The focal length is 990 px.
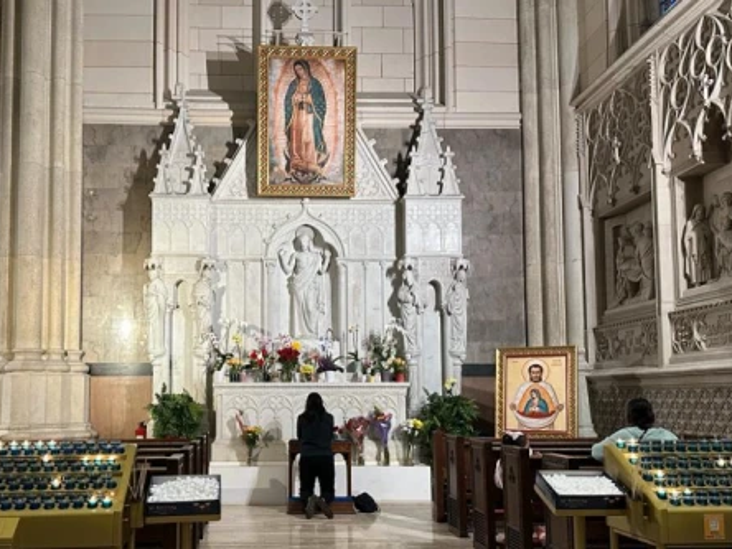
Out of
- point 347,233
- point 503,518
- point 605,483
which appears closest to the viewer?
point 605,483

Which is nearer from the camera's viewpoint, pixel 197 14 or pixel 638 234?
pixel 638 234

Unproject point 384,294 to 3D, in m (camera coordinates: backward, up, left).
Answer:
(-14.16, -0.28, -0.27)

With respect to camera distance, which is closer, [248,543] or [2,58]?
[248,543]

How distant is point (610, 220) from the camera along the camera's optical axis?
1320 centimetres

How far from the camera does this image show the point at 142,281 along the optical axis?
46.3 ft

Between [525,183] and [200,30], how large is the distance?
5350 millimetres

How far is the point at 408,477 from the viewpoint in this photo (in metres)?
12.5

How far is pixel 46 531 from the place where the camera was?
498 cm

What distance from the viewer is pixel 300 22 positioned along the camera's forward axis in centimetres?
1499

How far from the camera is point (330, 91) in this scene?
1419 cm

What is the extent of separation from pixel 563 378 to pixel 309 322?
3971 millimetres

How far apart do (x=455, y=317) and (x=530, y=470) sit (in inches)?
258

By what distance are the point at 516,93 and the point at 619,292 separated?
3735 mm

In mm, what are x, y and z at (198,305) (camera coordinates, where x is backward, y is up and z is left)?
(-13454, -426, 2277)

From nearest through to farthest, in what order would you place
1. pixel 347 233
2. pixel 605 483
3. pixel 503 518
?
pixel 605 483
pixel 503 518
pixel 347 233

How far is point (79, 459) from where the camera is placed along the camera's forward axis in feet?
17.8

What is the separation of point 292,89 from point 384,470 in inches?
215

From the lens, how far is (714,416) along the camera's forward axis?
9.81 m

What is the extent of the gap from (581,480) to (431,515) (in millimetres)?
5200

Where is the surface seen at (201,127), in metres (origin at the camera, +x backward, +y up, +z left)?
(-14.55, 2.16, 2.41)

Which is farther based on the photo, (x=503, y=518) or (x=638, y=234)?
(x=638, y=234)

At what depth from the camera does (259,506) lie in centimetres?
1186
